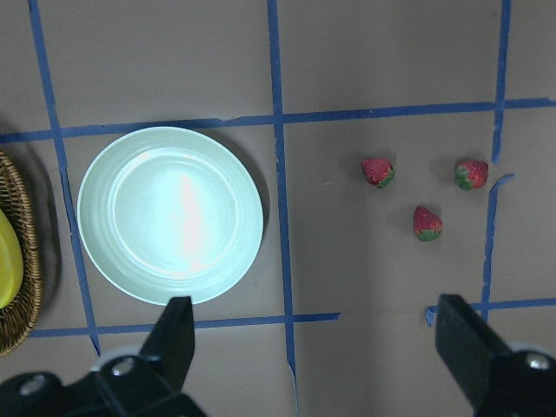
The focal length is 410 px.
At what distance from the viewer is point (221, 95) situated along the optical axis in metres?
0.427

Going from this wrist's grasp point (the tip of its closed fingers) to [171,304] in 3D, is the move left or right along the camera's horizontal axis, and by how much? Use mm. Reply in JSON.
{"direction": "left", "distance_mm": 49}

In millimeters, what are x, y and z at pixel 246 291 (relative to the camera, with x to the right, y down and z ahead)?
(-46, 100, 481)

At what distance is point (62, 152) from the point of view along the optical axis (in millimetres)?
437

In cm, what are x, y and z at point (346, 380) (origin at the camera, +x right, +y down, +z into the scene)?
(7.7, 22.1, 51.4)

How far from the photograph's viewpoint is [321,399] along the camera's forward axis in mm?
520

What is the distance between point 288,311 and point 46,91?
36.0 cm

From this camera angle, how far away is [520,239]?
475 mm

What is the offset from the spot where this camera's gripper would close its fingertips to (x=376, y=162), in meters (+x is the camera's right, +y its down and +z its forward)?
(0.086, -0.087, 0.273)

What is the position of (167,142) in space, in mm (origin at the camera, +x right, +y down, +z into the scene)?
(-124, -68, 426)

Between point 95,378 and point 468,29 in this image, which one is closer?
point 95,378

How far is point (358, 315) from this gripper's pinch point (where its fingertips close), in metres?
0.355

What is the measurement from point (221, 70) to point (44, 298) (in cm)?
33.5

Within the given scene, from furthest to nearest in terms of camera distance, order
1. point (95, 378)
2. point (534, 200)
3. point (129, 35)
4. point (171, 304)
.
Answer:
point (534, 200)
point (129, 35)
point (171, 304)
point (95, 378)

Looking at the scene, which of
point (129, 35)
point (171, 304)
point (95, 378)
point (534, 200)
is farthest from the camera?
point (534, 200)

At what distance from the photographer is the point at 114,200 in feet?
1.454

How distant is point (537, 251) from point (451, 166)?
0.153m

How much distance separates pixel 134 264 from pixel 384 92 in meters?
0.335

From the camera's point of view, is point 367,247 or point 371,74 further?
point 367,247

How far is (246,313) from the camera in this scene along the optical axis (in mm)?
488

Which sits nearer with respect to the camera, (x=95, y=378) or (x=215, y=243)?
(x=95, y=378)

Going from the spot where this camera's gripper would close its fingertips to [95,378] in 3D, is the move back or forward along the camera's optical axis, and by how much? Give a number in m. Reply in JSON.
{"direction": "back", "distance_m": 0.065}

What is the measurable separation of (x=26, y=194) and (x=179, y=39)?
0.221 meters

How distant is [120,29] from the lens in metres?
0.409

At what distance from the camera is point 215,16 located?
0.409 m

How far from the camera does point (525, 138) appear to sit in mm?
447

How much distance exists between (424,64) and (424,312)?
11.31 inches
